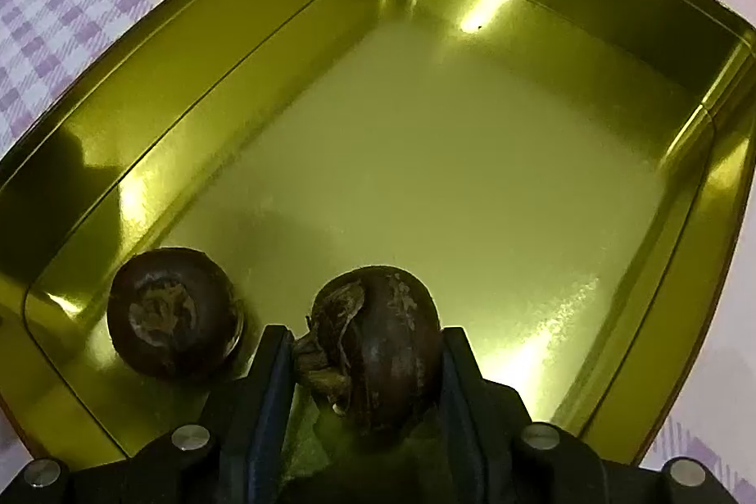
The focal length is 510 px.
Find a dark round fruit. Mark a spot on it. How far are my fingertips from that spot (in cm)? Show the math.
Where the fingertips would meet: pixel (365, 353), depth ~ 12.9 cm
Dark round fruit: pixel (386, 346), depth ~ 9.8 cm
Forward = object depth - fingertip depth = 9.8 - 12.9 = -3.1 cm
Right of the fingertips ~ 0.4 cm
Down from the fingertips ~ -1.0 cm
Straight-line distance = sqrt(forward**2 + right**2 + down**2) = sqrt((-3.1)**2 + 0.4**2 + (-1.0)**2) = 3.3 cm
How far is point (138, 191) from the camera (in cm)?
16.8
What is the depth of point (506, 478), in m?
0.07
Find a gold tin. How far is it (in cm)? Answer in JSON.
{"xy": [726, 182], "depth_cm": 12.1}
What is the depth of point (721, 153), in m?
0.14
